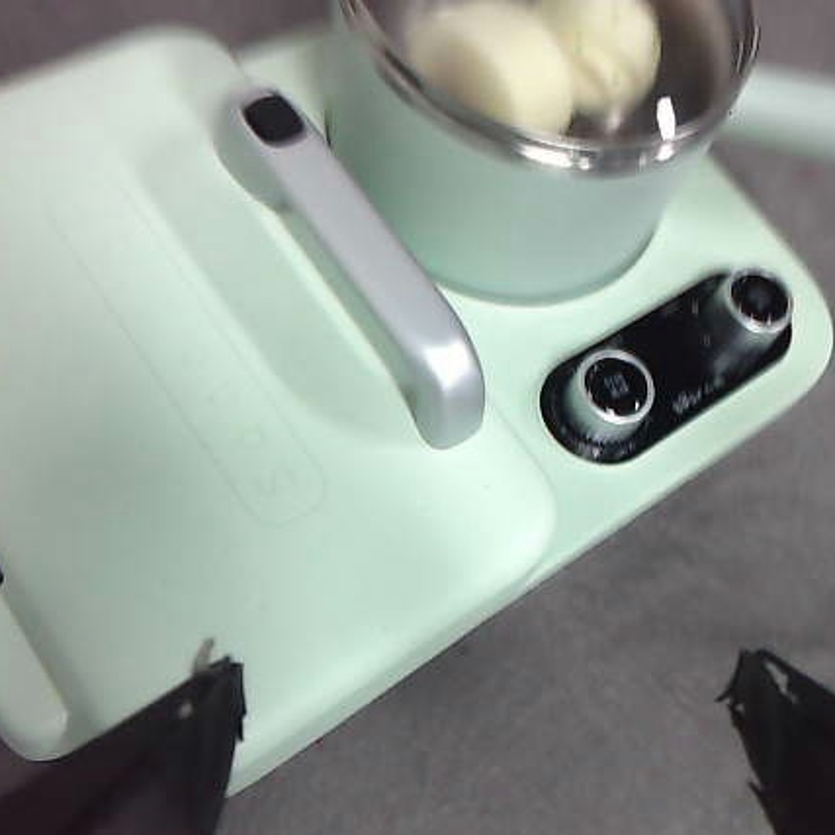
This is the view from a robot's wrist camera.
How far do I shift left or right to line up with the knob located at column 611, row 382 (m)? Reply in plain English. To be in line with the knob located at column 611, row 382, the fingertips should slide 0.045 metres right.
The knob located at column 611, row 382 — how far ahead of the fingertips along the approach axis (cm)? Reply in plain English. Depth-wise, along the approach, the knob located at column 611, row 382 lies in front of the fingers by 23.4 centimetres.
